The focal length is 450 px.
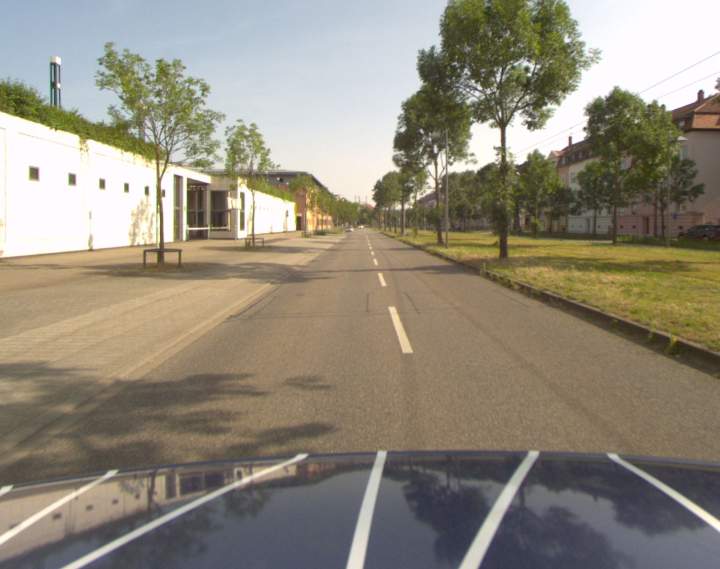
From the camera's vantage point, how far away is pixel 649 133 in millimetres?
23388

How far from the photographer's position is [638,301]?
8298 millimetres

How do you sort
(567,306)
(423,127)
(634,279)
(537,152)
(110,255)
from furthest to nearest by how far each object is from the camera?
(537,152), (423,127), (110,255), (634,279), (567,306)

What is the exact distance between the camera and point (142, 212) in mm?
27552

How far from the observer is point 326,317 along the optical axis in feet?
27.4

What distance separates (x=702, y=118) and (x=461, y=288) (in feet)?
174

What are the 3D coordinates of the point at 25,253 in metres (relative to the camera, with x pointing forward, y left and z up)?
(18.48, 13.16, 1.35)

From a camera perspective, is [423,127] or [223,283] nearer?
[223,283]

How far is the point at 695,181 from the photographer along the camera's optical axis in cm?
4685

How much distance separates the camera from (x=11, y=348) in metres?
6.51

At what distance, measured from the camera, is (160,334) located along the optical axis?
7344 mm

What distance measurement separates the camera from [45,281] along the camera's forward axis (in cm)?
1278

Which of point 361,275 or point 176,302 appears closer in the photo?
point 176,302

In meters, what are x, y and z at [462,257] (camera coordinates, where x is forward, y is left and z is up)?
(18.87, -4.42, 1.22)

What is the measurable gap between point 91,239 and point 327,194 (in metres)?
55.1

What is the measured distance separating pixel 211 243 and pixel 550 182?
94.9 ft

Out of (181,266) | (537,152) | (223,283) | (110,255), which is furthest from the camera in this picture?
(537,152)

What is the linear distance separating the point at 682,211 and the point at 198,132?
55503 mm

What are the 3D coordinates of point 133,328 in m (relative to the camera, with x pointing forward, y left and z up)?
(7.69, 3.65, -0.67)

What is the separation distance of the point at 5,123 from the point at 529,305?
1948cm

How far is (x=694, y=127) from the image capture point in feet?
149

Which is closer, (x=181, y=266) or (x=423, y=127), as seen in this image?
(x=181, y=266)

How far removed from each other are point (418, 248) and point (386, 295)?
1771 centimetres
